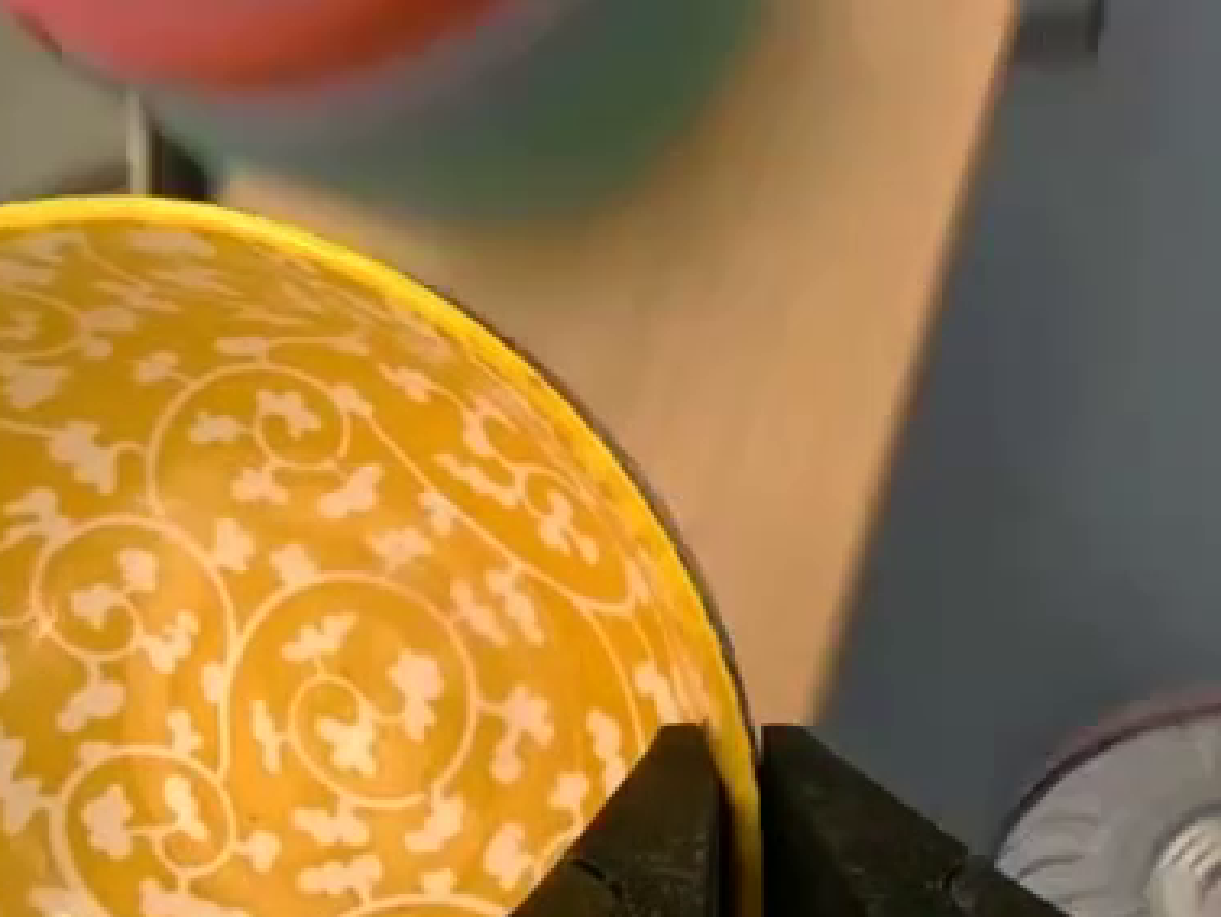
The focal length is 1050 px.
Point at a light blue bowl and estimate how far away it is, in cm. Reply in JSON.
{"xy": [513, 124], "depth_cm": 18.4}
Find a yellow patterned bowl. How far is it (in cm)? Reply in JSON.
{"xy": [160, 633], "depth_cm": 14.8}
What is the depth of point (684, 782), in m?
0.089
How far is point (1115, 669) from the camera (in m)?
0.348
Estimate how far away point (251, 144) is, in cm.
18.9
